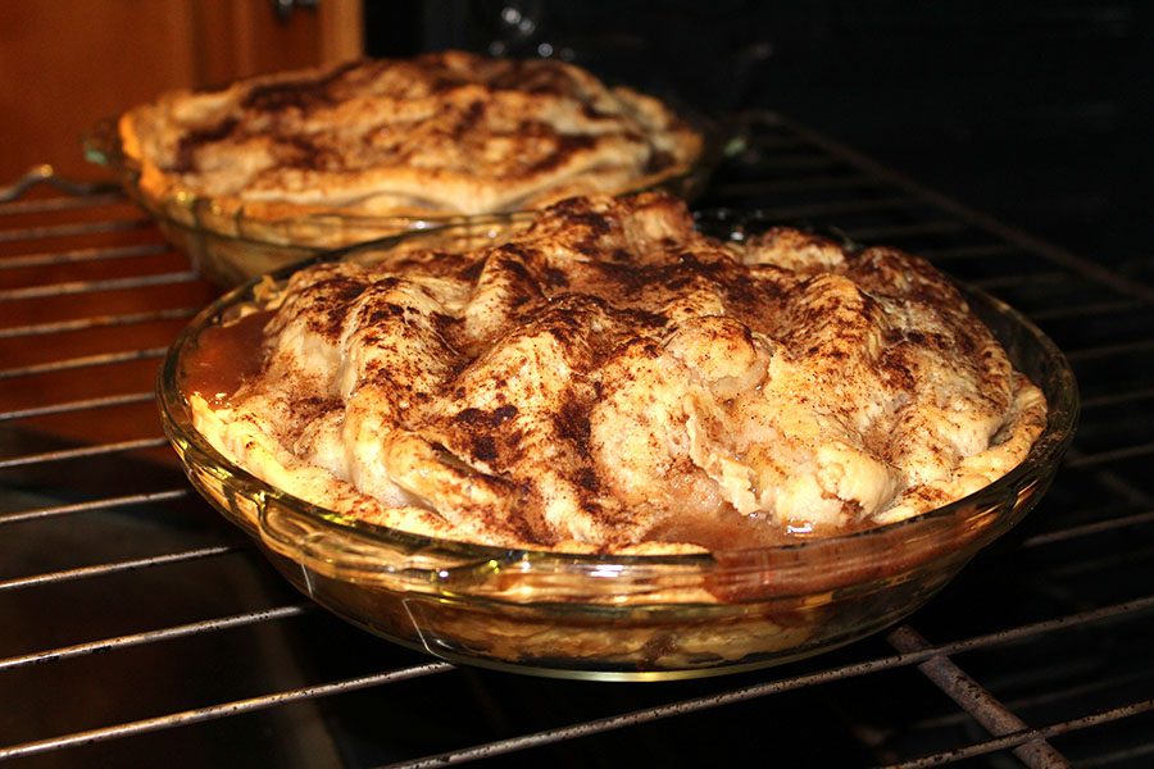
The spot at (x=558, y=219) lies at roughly 61.4 centimetres from the camera.
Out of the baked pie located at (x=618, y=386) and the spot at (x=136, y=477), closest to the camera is the baked pie located at (x=618, y=386).
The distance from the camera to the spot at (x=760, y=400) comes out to 53.3 centimetres.
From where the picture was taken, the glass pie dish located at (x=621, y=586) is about 46.9 centimetres away.
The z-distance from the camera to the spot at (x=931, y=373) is 55.5 centimetres.
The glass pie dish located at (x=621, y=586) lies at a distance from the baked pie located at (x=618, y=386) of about 7.3 centimetres.
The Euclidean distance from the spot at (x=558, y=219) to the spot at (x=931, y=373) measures 13.0 centimetres.
